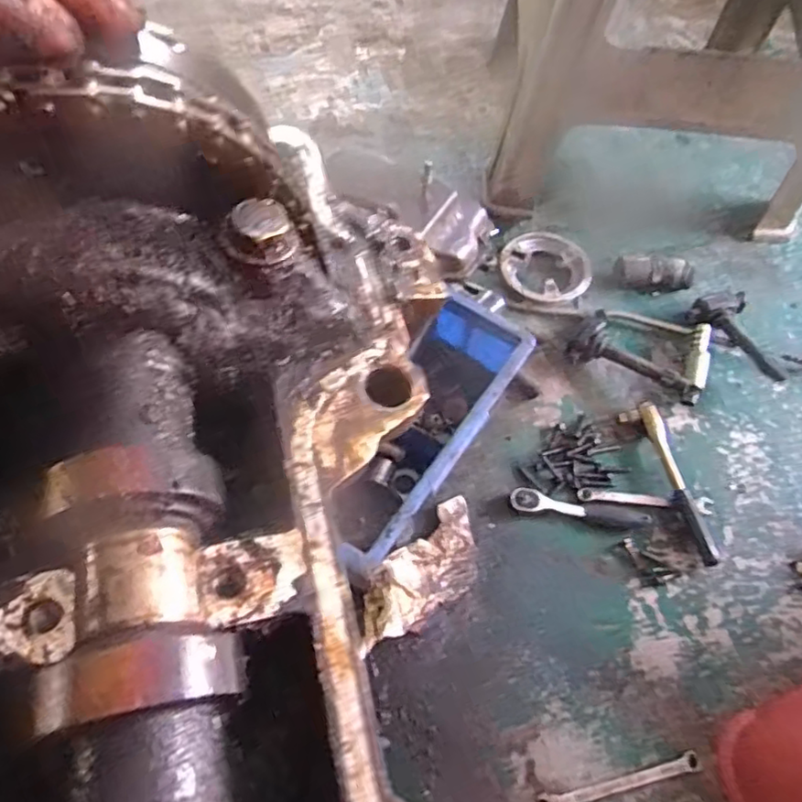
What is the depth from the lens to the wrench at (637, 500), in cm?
68.7
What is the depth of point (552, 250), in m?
0.823
